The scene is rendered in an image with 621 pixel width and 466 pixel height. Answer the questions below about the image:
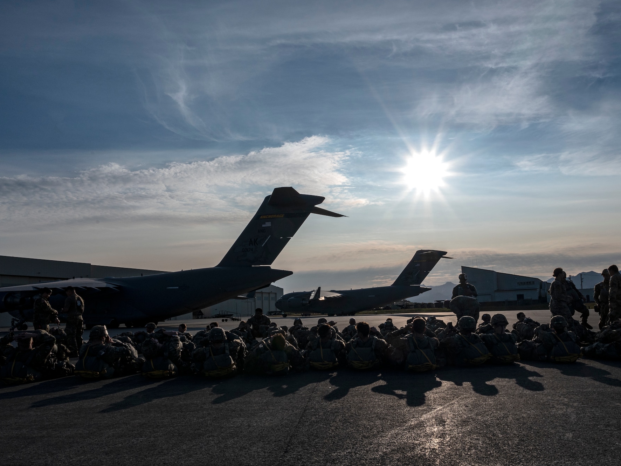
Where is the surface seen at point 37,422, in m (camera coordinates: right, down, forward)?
(-3.68, 2.56, 6.05)

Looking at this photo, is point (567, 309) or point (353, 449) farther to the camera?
point (567, 309)

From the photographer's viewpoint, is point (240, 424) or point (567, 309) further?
point (567, 309)

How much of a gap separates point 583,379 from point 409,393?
3.22 meters

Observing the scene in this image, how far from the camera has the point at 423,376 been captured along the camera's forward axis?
874 cm

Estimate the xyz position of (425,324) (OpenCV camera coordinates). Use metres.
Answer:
(2.36, 1.88, 9.16)

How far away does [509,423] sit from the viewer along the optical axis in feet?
17.1

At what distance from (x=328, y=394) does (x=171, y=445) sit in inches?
122

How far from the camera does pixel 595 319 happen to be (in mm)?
25364

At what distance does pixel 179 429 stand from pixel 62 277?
4412cm

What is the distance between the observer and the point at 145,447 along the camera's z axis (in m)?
4.74

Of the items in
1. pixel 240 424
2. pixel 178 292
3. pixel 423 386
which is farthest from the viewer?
pixel 178 292

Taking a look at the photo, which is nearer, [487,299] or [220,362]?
[220,362]

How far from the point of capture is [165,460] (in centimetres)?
432

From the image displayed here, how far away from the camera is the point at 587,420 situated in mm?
5156

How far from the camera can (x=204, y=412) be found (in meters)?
6.29

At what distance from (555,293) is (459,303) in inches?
120

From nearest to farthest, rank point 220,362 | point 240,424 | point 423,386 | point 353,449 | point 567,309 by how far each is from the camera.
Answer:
1. point 353,449
2. point 240,424
3. point 423,386
4. point 220,362
5. point 567,309

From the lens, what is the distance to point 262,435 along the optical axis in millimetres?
5034

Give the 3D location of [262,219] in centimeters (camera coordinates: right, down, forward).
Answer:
(-259, -71, 2393)

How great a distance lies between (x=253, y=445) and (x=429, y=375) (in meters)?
5.11

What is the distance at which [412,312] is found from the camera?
52.9 meters

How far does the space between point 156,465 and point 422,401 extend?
3.90 metres
